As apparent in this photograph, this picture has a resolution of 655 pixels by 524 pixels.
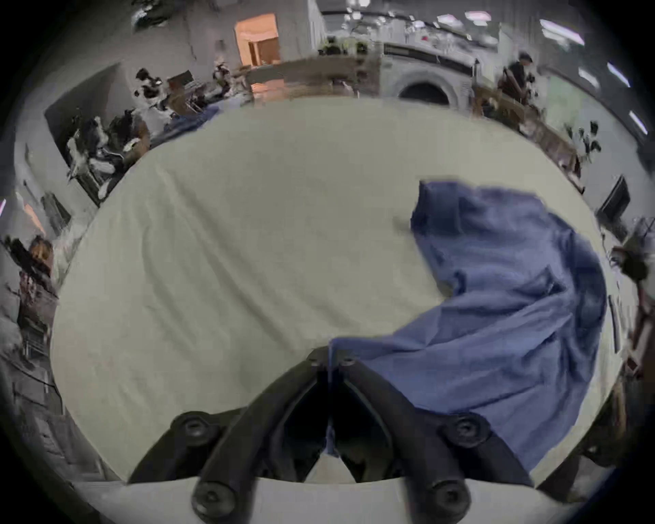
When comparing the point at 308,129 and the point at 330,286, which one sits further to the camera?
the point at 308,129

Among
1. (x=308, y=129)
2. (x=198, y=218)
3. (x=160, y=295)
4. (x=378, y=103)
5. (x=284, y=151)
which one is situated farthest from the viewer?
(x=378, y=103)

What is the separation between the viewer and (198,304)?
6.77 inches

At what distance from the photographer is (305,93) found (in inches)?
45.95

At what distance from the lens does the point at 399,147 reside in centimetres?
32.1

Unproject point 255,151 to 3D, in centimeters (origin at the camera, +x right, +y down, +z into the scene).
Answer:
(-14.4, -21.9, 32.6)

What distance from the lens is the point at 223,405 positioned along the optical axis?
0.124 meters

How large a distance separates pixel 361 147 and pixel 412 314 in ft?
0.990

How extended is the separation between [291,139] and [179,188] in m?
0.245

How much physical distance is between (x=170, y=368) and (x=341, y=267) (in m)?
0.210

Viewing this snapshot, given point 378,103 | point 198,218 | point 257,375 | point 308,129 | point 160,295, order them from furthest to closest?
1. point 378,103
2. point 308,129
3. point 198,218
4. point 160,295
5. point 257,375

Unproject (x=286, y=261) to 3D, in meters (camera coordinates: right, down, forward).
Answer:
(-0.042, -0.001, 0.196)

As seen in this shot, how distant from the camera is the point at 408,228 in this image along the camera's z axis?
0.705 feet

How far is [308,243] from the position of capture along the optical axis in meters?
0.206

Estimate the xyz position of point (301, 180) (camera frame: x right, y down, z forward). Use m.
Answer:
(-0.038, -0.120, 0.265)

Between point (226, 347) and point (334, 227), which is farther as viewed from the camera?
point (334, 227)

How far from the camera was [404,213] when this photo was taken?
0.227 metres

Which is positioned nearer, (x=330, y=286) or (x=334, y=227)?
(x=330, y=286)

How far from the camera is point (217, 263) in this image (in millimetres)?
196

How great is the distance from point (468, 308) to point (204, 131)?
0.797 m

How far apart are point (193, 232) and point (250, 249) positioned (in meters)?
0.102

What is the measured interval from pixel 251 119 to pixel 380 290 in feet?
2.039

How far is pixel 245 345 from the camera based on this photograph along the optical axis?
0.504ft
